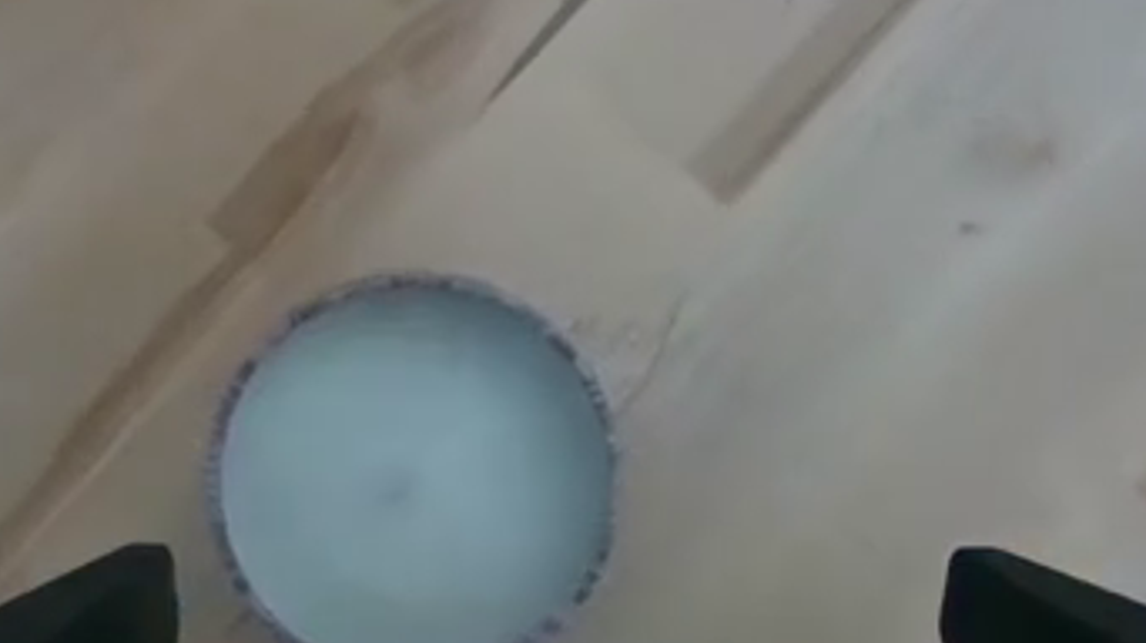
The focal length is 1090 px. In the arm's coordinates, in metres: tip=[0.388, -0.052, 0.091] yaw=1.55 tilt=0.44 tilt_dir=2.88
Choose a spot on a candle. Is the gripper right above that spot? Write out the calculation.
Candle: pixel (417, 453)
Where the gripper would land: (499, 557)
Error right in the image ≈ -0.012 m
Error up in the image ≈ 0.016 m
Image right, in the arm's axes = (cos(yaw), sin(yaw)) = (cos(1.55), sin(1.55)) = (0.021, 1.000)
Image up, in the arm's axes = (-sin(yaw), cos(yaw)) = (-1.000, 0.021)
Move = error right * image right + error up * image up = -0.012 * (0.021, 1.000) + 0.016 * (-1.000, 0.021) = (-0.016, -0.012) m
New position = tip + move = (0.388, -0.052) + (-0.016, -0.012) = (0.372, -0.064) m
Distance to move = sqrt((-0.016)^2 + (-0.012)^2) = 0.02000 m
Lined up (within 0.02 m)? 0.02000 >= 0.02, so no
